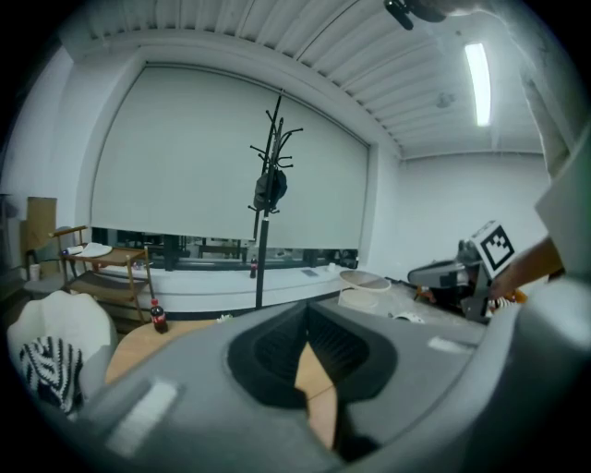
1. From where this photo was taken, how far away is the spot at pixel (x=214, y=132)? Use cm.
99.9
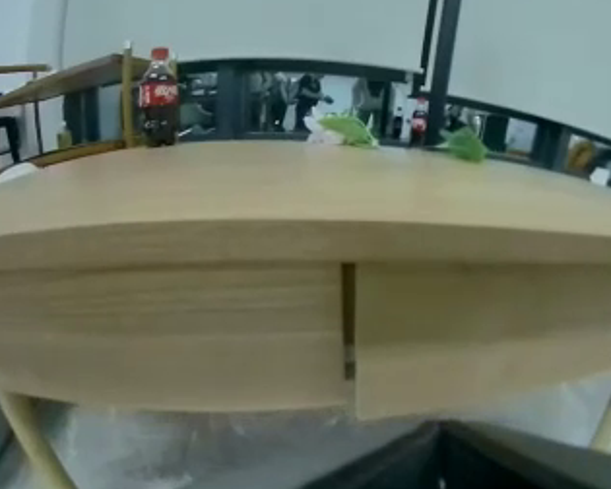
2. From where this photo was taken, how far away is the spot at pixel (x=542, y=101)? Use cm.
99.8
